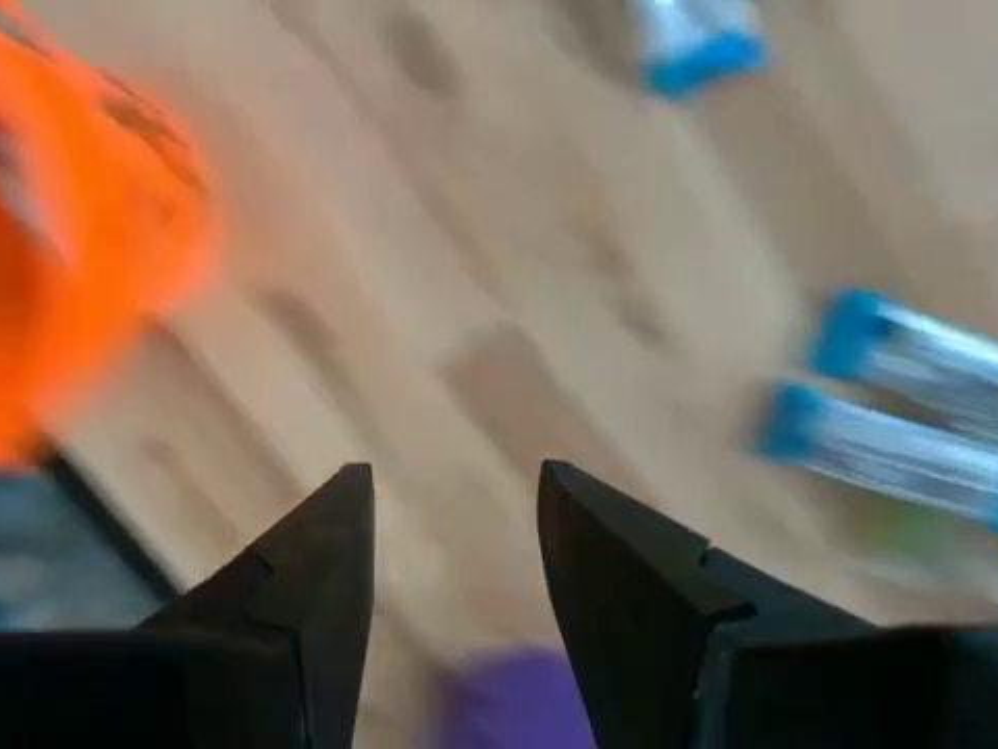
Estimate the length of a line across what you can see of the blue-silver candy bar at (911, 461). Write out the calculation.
Real size ≈ 2.8 cm
Opposite edges: (900, 497), (923, 426)
Apparent size = √((923 - 900)² + (497 - 426)²) = 75 px
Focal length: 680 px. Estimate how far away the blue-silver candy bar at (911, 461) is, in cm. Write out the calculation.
Depth = focal length × real size / apparent size = 680 × 2.8 / 75 = 25.4 cm
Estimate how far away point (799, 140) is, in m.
0.238
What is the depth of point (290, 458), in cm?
32.0
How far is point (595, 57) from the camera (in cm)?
24.2
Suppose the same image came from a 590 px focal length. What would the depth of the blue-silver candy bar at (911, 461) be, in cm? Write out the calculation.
Depth = focal length × real size / apparent size = 590 × 2.8 / 75 = 22.0 cm
